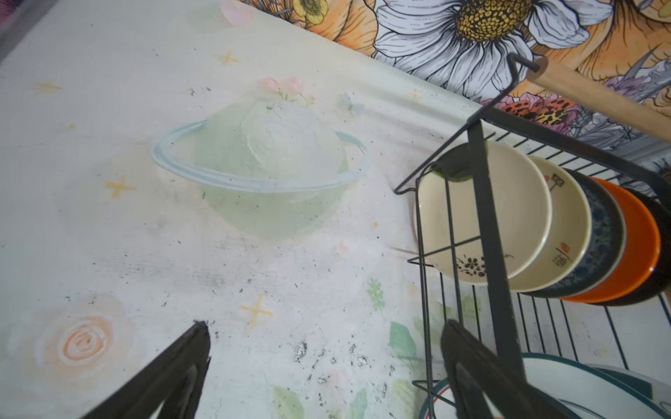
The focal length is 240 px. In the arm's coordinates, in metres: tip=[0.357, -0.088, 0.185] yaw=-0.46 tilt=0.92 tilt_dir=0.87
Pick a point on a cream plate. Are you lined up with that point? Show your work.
Cream plate: pixel (567, 243)
Spot straight below the gripper: (274, 324)
Error right in the image ≈ 0.256 m
Error up in the image ≈ 0.066 m
Image right, in the arm's axes = (cos(yaw), sin(yaw)) = (cos(-0.46), sin(-0.46)) = (0.896, -0.444)
Image up, in the arm's axes = (-sin(yaw), cos(yaw)) = (0.444, 0.896)
Move = error right × image right + error up × image up = 0.256 × (0.896, -0.444) + 0.066 × (0.444, 0.896) = (0.259, -0.055) m
Target = tip + move = (0.357, -0.088) + (0.259, -0.055) = (0.616, -0.143) m
Distance to move = √(0.259² + (-0.055)²) = 0.265 m
Lined up (within 0.02 m)? 0.265 ≥ 0.02, so no
